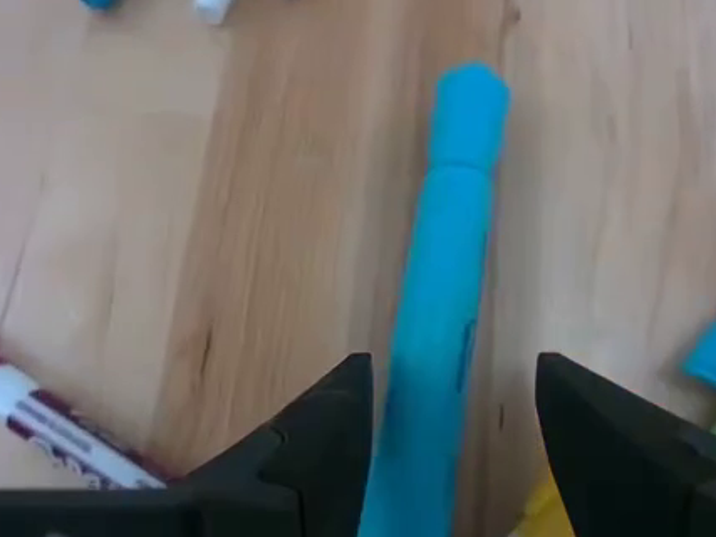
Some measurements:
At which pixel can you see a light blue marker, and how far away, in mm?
<451, 225>, 117 millimetres
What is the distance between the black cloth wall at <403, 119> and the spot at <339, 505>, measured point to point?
No black cloth wall in view, so I can't say.
